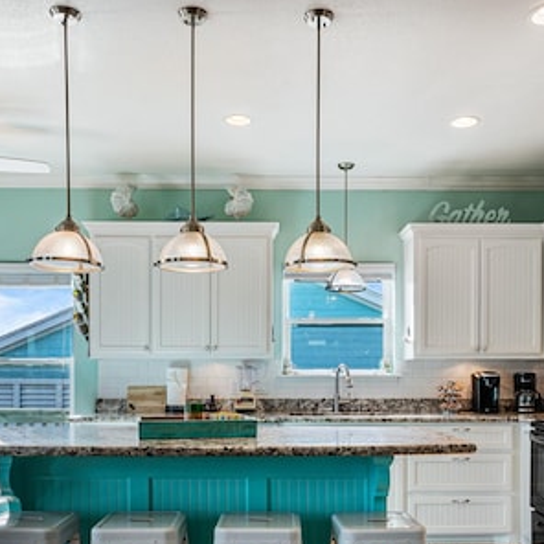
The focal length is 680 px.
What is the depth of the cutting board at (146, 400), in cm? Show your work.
Endpoints: (126, 400), (166, 400)
Physical span: about 31.5 cm
Apparent span = 166 - 126 = 40 px
Depth = focal length * physical span / apparent span = 680 * 31.5 / 40 = 535.5 cm
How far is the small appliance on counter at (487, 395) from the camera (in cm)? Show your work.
Endpoints: (485, 371), (485, 413)
Physical span: about 33.1 cm
Apparent span = 413 - 371 = 42 px
Depth = focal length * physical span / apparent span = 680 * 33.1 / 42 = 535.9 cm
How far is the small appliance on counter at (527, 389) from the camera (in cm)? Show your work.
Endpoints: (524, 371), (527, 413)
Physical span: about 33.4 cm
Apparent span = sqrt((527 - 524)^2 + (413 - 371)^2) = 42 px
Depth = focal length * physical span / apparent span = 680 * 33.4 / 42 = 540.8 cm
